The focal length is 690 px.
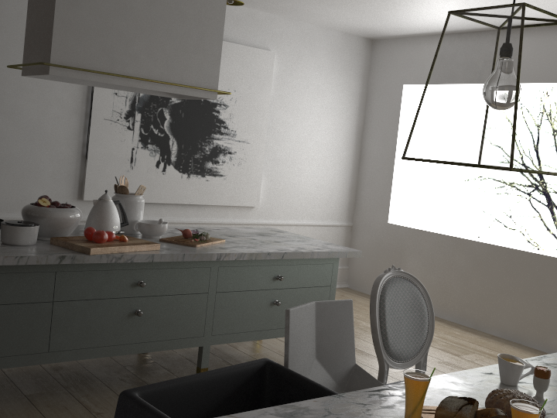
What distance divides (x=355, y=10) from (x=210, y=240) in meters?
2.48

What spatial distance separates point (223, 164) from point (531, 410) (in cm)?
425

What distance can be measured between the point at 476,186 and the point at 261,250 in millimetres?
3032

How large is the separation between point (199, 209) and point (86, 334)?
8.25 feet

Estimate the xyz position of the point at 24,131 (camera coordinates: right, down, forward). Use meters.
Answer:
(-1.71, -0.52, 4.63)

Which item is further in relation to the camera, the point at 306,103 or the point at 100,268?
the point at 306,103

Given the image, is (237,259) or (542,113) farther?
(542,113)

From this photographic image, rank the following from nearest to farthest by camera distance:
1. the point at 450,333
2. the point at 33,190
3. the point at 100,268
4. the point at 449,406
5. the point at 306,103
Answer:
the point at 449,406
the point at 100,268
the point at 33,190
the point at 450,333
the point at 306,103

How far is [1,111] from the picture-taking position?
4517 mm

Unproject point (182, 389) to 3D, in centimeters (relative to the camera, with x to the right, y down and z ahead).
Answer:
(-27, 50, 194)

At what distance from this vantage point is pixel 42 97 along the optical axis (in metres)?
4.67

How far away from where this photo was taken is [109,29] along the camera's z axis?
3246 mm

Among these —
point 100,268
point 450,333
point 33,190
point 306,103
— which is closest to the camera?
point 100,268

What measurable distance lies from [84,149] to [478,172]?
331 centimetres

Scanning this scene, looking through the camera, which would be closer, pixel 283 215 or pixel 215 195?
pixel 215 195

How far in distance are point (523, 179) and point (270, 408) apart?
14.3 ft

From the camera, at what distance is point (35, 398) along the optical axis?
3216mm

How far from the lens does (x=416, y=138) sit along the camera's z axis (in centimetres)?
162

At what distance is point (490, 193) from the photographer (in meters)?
5.85

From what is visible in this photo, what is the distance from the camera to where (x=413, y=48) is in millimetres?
6041

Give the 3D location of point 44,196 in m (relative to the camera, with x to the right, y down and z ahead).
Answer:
(-1.12, -0.06, 3.30)

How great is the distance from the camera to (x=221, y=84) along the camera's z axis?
546 centimetres

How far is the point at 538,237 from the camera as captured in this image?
18.0 feet
